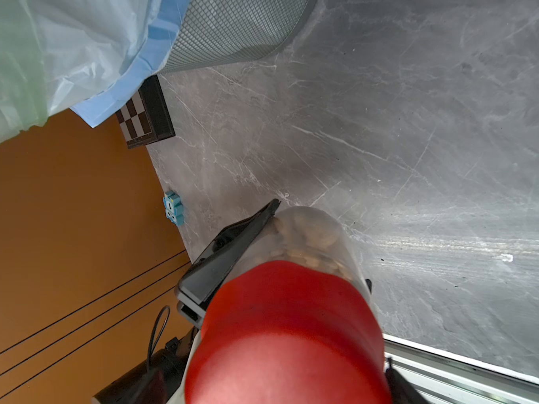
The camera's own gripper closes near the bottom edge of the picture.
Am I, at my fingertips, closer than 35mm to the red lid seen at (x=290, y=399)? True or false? true
